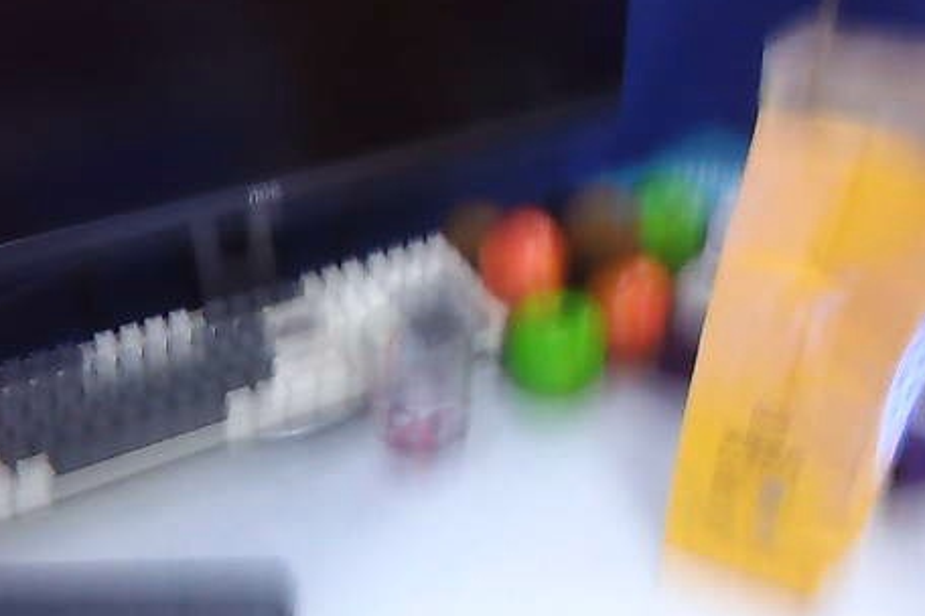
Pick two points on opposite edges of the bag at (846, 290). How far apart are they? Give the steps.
Actual size ≈ 32.4 cm
Edges: (776, 601), (903, 40)
Apparent size = sqrt((903 - 776)^2 + (601 - 40)^2) = 575 px
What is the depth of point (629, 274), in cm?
72.8
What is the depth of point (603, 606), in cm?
56.1
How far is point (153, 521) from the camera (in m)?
0.632
